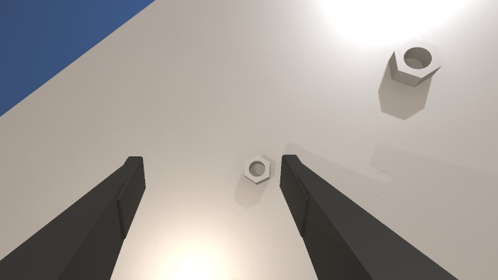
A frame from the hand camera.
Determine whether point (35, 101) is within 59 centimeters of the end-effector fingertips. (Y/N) Y.
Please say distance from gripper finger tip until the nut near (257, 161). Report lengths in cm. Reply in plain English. The distance separating the nut near (257, 161) from the fingertips is 17.3 centimeters.
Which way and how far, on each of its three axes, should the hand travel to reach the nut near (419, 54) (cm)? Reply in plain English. Measured from the fingertips in the gripper frame, the nut near (419, 54) lies 21.4 centimeters to the right, 4.2 centimeters up and 18.7 centimeters forward.
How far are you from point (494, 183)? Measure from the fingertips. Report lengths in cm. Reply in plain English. Point (494, 183) lies roughly 28.4 centimeters from the fingertips.
